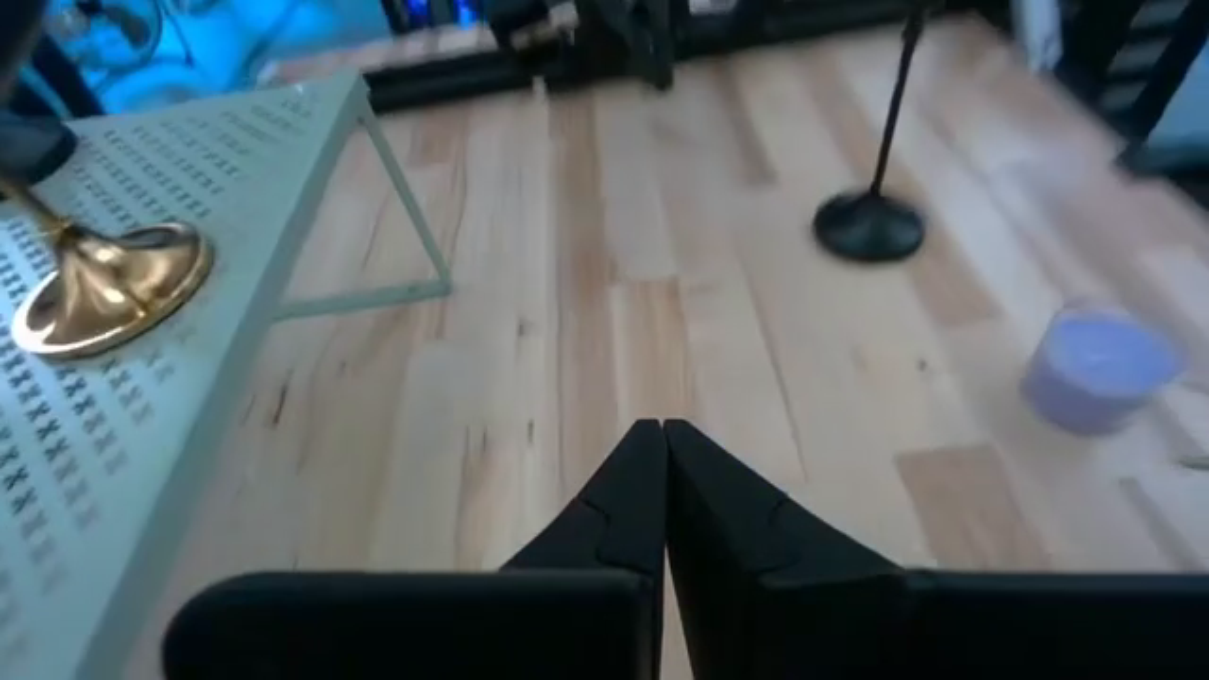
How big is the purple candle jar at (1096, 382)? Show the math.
Physical size ~ 6.0 cm
Opposite edges: (1070, 430), (1132, 318)
Apparent size = sqrt((1132 - 1070)**2 + (430 - 318)**2) = 128 px
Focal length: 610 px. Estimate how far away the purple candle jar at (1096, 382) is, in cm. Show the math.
Depth = focal length * physical size / apparent size = 610 * 6.0 / 128 = 28.6 cm
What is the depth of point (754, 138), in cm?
49.8
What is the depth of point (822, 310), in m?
0.366
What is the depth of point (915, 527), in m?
0.274
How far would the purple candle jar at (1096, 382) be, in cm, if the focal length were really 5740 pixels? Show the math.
Depth = focal length * physical size / apparent size = 5740 * 6.0 / 128 = 269.1 cm
